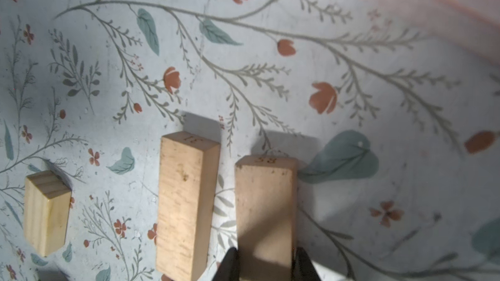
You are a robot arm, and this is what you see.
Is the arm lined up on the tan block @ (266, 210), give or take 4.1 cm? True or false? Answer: True.
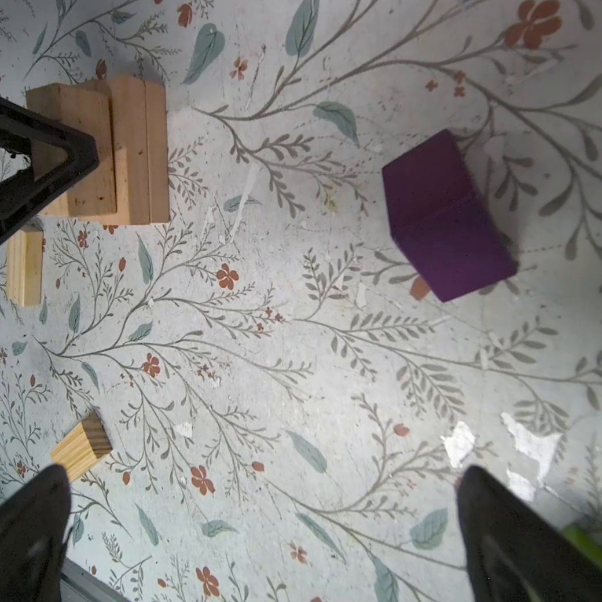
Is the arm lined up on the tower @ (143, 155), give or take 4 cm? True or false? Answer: False.
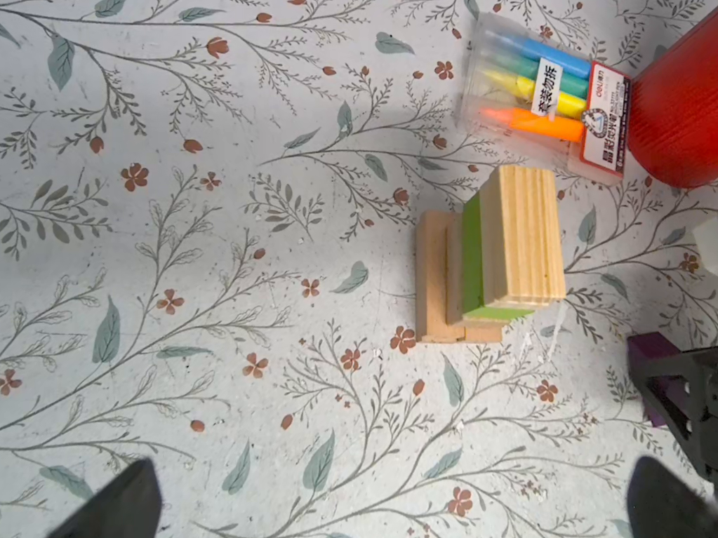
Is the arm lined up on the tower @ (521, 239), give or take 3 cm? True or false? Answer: False.
